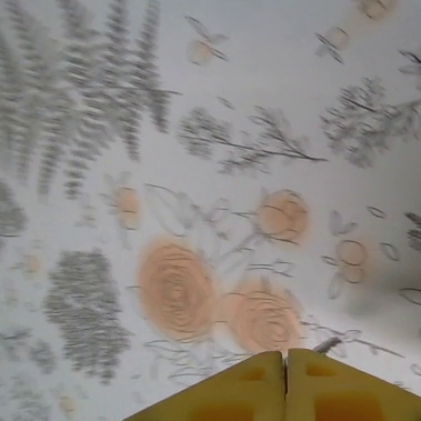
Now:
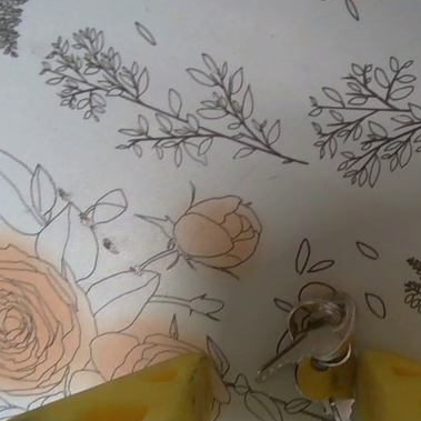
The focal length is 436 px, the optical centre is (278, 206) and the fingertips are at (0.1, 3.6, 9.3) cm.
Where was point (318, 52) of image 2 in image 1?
[320, 88]
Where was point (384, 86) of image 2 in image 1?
[364, 97]
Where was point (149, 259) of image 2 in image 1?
[244, 240]
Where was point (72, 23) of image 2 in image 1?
[190, 107]
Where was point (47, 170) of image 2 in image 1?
[186, 195]
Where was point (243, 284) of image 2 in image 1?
[302, 249]
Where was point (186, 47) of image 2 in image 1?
[247, 104]
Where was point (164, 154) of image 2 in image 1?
[245, 172]
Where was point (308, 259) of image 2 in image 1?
[339, 224]
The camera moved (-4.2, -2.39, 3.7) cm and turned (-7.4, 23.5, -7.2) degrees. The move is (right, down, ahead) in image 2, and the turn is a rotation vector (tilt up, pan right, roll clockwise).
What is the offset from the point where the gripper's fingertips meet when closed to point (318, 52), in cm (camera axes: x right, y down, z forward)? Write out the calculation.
Match in image 1: (320, 88)
Lens distortion: small
Without the rotation = (320, 88) rotated by (7.4, -23.5, 7.2) degrees = (154, 13)
Shift in x = 154 - 318 = -164 px
Pixels from centre = 154 - 278 = -124 px
Depth = (focal length × move right - pixels from centre × move ahead) / shift = (436 × (-4.2) - (-124) × 3.7) / (-164) = (-1831.2 - (-458.8)) / (-164) = -1372.4 / (-164) = 8.4 cm
Right of the camera = (x - centre x) × depth / focal length = (318 - 278) × 8.4 / 436 = 0.8 cm
Down from the camera = (y - centre y) × depth / focal length = (52 - 206) × 8.4 / 436 = -3.0 cm
Offset = (right, down, depth) - fingertips = (0.8, -3.0, 8.4) - (0.1, 3.6, 9.3) = (0.7, -6.6, -0.9) cm
Is that point where the fingertips would close? no
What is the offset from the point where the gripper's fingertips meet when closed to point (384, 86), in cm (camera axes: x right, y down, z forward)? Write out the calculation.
Match in image 1: (364, 97)
Lens distortion: small
Without the rotation = (364, 97) rotated by (7.4, -23.5, 7.2) degrees = (200, 35)
Shift in x = 200 - 384 = -184 px
Pixels from centre = 200 - 278 = -78 px
Depth = (focal length × move right - pixels from centre × move ahead) / shift = (436 × (-4.2) - (-78) × 3.7) / (-184) = (-1831.2 - (-288.6)) / (-184) = -1542.6 / (-184) = 8.4 cm
Right of the camera = (x - centre x) × depth / focal length = (384 - 278) × 8.4 / 436 = 2.0 cm
Down from the camera = (y - centre y) × depth / focal length = (86 - 206) × 8.4 / 436 = -2.3 cm
Offset = (right, down, depth) - fingertips = (2.0, -2.3, 8.4) - (0.1, 3.6, 9.3) = (1.9, -5.9, -0.9) cm
Is that point where the fingertips would close? no
